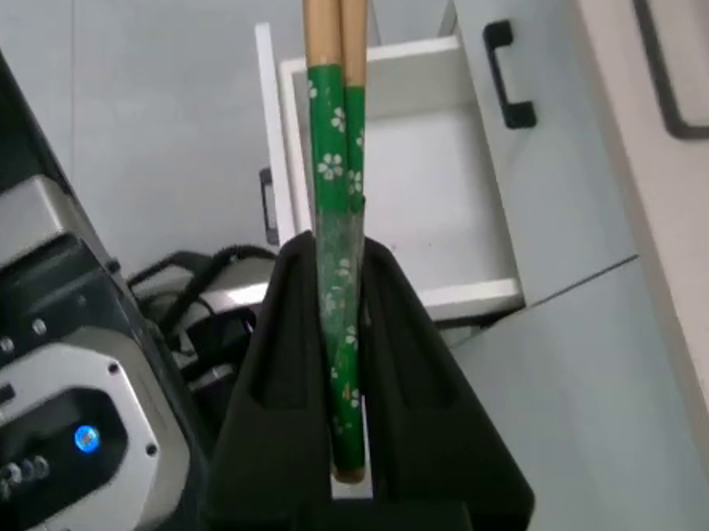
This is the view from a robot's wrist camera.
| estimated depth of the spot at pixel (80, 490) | 0.314 m |
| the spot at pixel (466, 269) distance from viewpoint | 0.729 m |
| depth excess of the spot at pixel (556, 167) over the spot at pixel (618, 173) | 0.116 m |
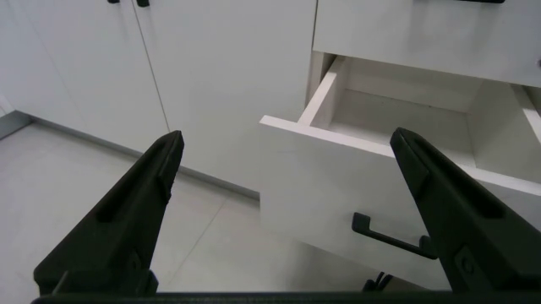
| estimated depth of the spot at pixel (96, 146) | 1.041 m |
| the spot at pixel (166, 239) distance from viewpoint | 0.788 m |
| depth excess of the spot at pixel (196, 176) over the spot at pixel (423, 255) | 0.596 m |
